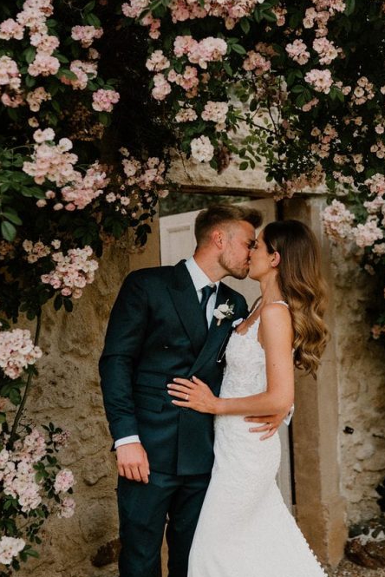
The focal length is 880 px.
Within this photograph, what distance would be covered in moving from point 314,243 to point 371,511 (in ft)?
10.2

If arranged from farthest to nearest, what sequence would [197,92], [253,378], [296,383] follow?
[296,383] → [253,378] → [197,92]

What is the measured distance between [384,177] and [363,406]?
2.60 meters

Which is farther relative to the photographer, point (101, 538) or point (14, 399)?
point (101, 538)

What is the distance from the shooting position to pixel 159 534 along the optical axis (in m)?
3.45

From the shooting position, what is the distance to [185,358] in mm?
3500

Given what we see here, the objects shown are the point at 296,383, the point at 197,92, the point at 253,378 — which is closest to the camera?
the point at 197,92

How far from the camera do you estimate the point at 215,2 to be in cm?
280

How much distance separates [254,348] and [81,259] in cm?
85

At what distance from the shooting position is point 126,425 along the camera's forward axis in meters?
3.32

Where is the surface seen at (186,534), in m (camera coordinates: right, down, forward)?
(-0.02, 0.98, 3.55)

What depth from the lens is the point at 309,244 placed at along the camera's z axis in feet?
11.6

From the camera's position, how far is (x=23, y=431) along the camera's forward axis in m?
3.77

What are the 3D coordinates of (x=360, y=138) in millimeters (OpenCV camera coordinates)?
(698, -624, 3624)

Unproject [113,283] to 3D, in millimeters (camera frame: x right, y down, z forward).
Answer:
(-376, -26, 4220)

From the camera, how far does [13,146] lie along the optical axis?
9.87 ft

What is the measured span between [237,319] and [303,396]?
6.68 feet

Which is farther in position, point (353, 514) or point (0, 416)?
point (353, 514)

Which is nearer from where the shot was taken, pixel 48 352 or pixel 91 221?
pixel 91 221

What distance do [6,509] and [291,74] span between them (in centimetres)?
186

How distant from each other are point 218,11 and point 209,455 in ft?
5.61

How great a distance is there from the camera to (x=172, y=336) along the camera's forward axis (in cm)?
347

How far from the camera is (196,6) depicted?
280 cm
